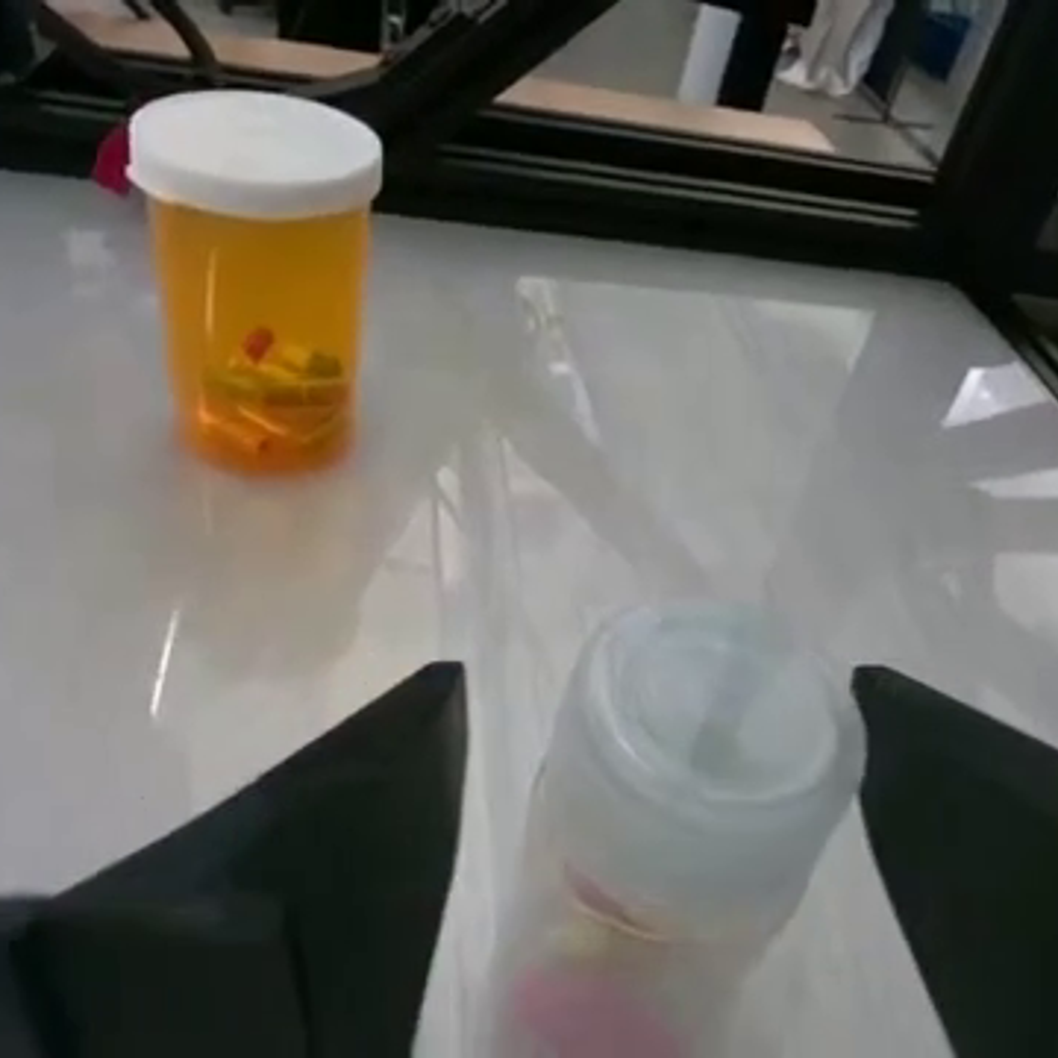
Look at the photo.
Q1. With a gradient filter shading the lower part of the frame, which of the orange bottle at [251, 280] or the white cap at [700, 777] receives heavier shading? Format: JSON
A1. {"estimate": "the white cap"}

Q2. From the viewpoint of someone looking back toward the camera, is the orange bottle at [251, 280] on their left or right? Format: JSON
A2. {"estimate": "right"}

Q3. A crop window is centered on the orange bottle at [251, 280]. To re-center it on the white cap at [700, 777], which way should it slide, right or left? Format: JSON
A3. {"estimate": "right"}

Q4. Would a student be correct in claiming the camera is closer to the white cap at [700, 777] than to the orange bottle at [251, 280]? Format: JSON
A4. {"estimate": "yes"}

